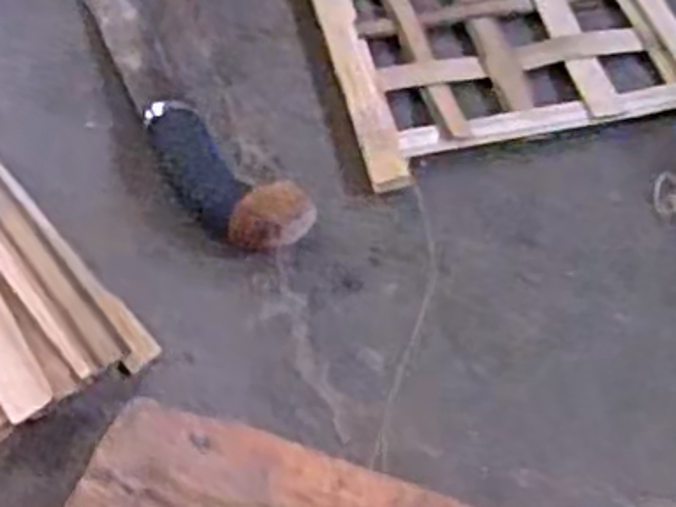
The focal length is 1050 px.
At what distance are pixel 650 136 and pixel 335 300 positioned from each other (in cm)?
22.7

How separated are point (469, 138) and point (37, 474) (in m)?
0.320

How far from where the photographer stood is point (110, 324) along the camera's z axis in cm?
58.5

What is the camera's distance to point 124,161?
0.662 meters

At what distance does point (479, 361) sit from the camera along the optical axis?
575mm

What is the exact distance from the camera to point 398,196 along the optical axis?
643mm

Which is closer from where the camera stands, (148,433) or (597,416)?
(148,433)

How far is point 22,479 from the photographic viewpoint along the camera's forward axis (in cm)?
53.7

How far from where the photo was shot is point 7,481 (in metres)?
0.537

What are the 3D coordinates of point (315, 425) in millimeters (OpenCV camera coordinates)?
(-12, 90, 557)

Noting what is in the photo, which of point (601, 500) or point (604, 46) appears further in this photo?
point (604, 46)

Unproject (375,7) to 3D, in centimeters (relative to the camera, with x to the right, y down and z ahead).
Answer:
(2.7, -17.4, 73.9)

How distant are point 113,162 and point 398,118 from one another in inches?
7.22

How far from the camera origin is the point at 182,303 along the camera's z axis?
1.974 feet

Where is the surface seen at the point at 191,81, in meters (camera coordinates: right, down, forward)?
(-0.101, -0.117, 0.713)

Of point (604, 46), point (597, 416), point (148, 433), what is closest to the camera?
point (148, 433)

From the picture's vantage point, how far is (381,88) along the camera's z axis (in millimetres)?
683

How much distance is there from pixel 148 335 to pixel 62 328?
0.047m

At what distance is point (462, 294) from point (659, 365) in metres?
0.111

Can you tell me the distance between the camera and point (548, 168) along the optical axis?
646 mm

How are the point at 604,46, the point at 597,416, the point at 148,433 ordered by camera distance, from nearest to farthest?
the point at 148,433, the point at 597,416, the point at 604,46

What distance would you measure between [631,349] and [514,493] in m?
0.107
